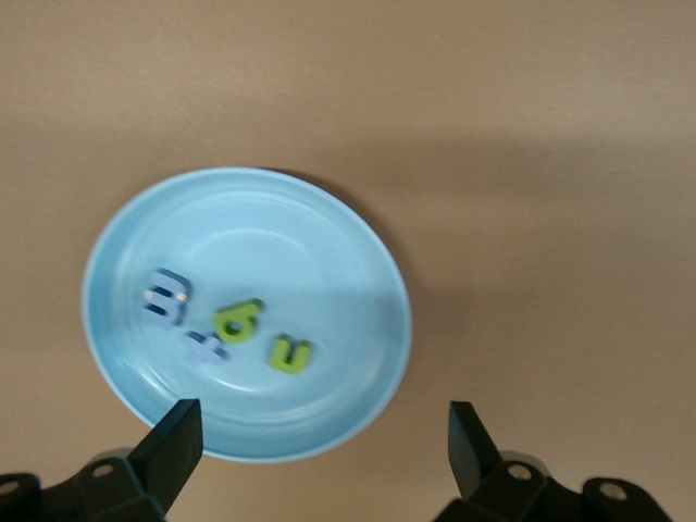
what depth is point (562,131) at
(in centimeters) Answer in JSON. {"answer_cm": 24.7}
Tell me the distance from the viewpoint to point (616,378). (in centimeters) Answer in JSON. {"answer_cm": 30.0}
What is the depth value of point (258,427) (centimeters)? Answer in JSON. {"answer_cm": 30.0}
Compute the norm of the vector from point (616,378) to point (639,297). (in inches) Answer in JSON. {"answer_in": 2.5}
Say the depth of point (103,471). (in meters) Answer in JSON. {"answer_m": 0.103}
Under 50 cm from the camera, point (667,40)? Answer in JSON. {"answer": true}
